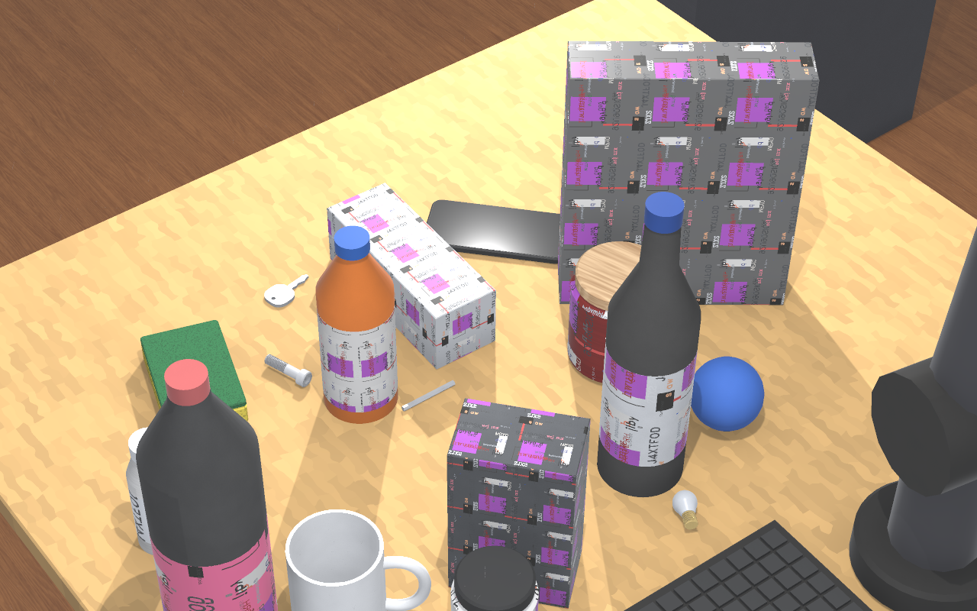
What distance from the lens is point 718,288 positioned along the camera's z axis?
1776 mm

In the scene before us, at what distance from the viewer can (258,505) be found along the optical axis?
135.9 centimetres

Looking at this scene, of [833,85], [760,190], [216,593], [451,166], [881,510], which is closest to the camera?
[216,593]

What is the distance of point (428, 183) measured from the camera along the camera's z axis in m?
1.920

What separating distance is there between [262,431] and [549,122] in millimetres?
524

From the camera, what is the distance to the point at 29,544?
1.592 m

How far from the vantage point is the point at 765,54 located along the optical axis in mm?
1633

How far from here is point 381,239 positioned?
5.764ft

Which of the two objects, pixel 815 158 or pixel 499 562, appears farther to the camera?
pixel 815 158

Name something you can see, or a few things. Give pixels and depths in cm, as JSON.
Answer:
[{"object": "bottle", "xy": [356, 331], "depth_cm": 159.6}]

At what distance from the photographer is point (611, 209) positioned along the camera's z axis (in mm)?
1708

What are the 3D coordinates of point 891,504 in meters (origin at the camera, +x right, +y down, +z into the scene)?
(0.339, 0.167, 1.566)

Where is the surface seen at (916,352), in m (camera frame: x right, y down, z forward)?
(0.401, 0.044, 1.747)

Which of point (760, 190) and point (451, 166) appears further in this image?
point (451, 166)

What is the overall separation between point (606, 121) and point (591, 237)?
0.444 ft

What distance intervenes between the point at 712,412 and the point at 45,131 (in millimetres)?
1974

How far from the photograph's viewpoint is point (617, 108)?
1628 millimetres

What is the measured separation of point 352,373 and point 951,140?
194.8cm
